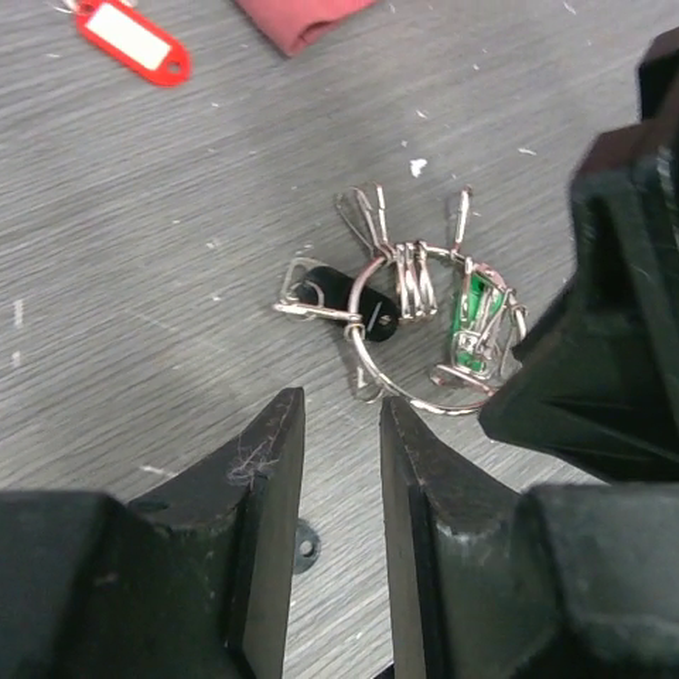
the red tag L/R	Left
the red tag z-depth	227 millimeters
